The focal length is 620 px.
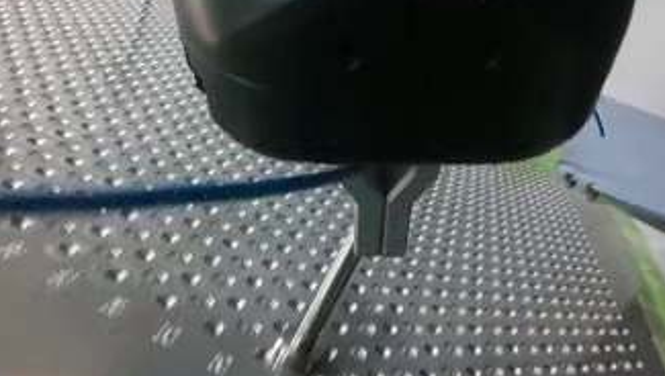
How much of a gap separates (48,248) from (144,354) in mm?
58

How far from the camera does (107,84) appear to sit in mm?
387

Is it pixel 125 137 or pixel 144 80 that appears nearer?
pixel 125 137

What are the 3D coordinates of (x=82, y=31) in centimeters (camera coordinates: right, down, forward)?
(-18.3, -11.5, 46.4)

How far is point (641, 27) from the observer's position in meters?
1.285

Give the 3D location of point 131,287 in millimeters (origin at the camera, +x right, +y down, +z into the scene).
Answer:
(-71, 35, 219)

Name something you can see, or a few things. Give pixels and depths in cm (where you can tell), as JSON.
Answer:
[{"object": "blue cable", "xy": [101, 195]}, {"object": "thin upright post", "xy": [326, 297], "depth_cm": 21.3}]

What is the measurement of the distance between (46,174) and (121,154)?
0.174 ft

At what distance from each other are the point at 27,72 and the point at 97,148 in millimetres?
86

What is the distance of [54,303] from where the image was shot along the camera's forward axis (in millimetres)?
195

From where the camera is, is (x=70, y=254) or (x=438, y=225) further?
(x=438, y=225)

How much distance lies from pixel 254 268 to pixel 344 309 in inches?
1.68

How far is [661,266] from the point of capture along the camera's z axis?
23.22 inches

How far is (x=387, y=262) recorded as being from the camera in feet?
1.076

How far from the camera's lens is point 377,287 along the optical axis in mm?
300

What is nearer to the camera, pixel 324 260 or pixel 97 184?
pixel 97 184

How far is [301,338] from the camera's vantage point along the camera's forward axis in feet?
0.719

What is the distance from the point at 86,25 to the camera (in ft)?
1.580
